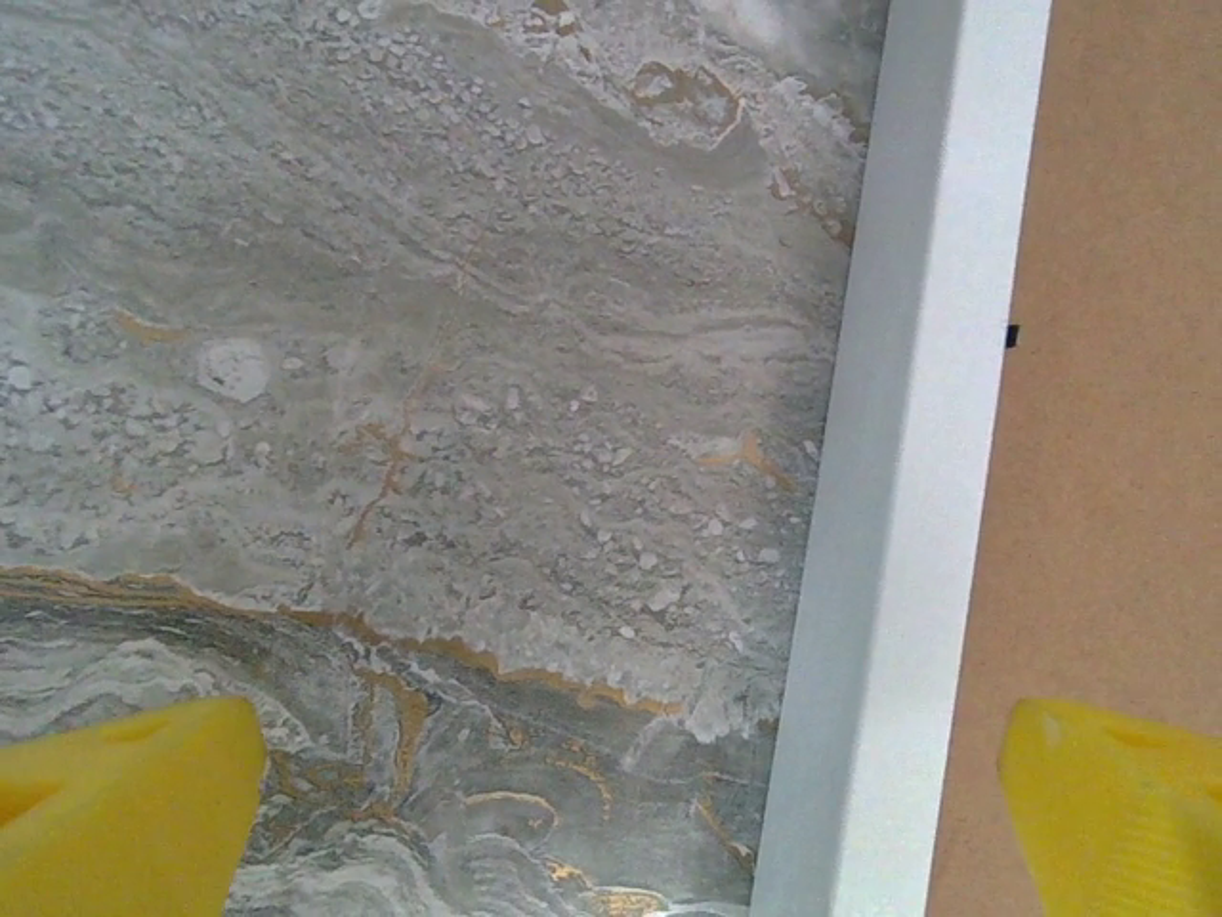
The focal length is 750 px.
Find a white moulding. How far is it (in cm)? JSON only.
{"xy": [913, 478], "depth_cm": 12.5}
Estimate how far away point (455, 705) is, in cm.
12.8
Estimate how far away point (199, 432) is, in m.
0.12
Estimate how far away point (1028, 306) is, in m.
0.16
